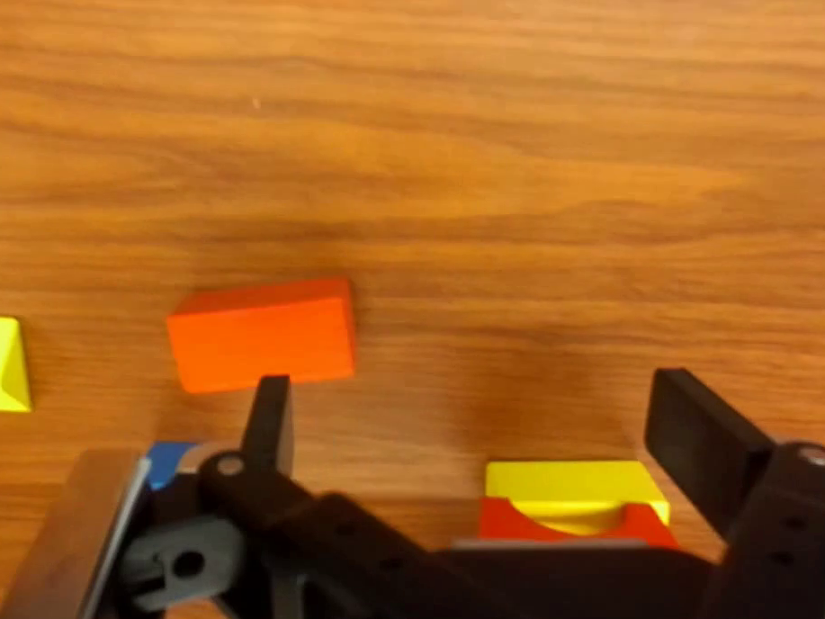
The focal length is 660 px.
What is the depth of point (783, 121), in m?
0.220
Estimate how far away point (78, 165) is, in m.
0.235
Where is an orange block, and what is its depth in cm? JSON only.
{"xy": [259, 332], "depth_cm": 22.1}
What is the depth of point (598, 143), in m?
0.225
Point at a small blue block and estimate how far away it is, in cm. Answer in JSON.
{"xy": [167, 451], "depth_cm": 26.5}
